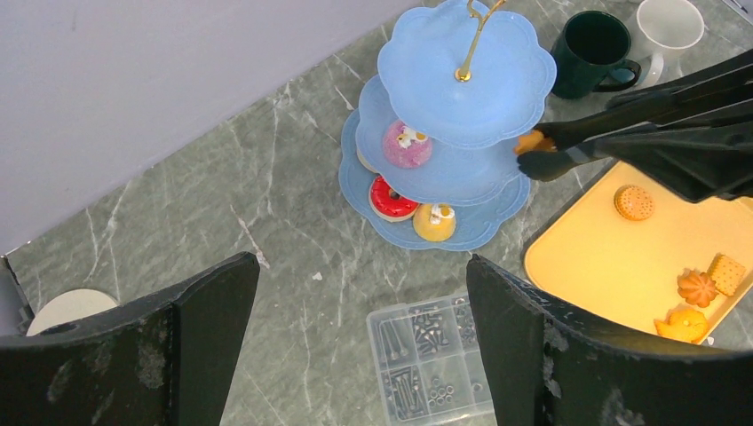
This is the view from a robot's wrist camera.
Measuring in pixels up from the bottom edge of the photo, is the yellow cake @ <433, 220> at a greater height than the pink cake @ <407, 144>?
no
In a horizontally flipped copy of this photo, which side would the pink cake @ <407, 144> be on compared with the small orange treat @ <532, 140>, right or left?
right
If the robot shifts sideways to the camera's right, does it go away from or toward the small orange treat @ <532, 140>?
toward
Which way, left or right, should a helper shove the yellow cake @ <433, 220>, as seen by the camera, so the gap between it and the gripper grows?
right
